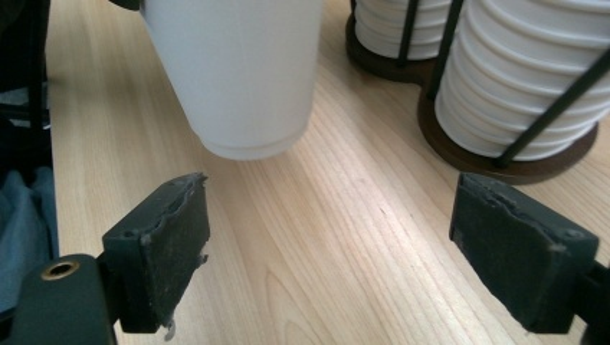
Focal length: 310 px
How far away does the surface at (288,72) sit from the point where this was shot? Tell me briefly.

Its depth is about 12.4 centimeters.

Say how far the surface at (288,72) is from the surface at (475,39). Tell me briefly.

My estimate is 9.8 centimeters.

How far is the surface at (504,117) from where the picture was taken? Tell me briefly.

Roughly 16.2 centimeters from the viewpoint.

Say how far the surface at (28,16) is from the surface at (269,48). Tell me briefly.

approx 26.4 centimeters

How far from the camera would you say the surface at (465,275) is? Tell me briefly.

It's 17.3 centimeters away.

